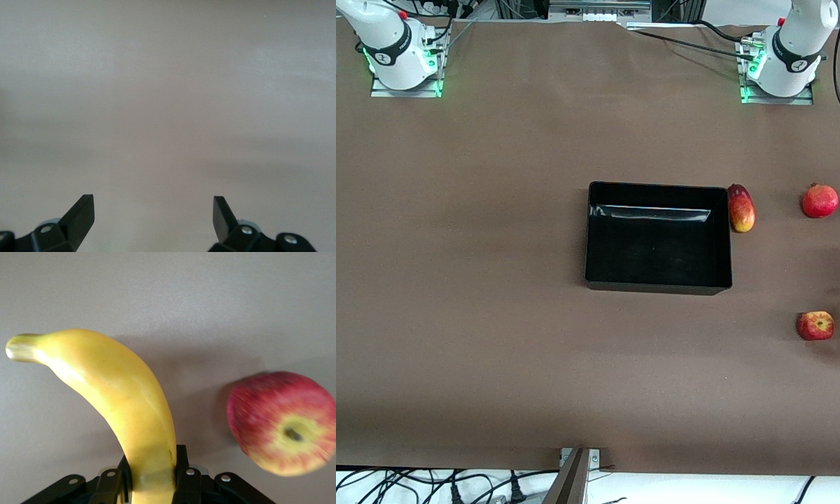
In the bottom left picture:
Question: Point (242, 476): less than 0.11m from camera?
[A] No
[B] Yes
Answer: [A] No

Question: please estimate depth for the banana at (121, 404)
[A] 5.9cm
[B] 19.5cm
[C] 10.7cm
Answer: [C] 10.7cm

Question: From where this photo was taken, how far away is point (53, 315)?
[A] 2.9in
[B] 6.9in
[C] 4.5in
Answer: [B] 6.9in

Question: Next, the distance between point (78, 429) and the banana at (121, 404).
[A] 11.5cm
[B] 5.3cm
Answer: [A] 11.5cm

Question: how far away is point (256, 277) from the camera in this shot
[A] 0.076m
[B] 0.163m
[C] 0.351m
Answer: [B] 0.163m

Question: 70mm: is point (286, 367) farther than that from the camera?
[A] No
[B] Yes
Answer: [B] Yes

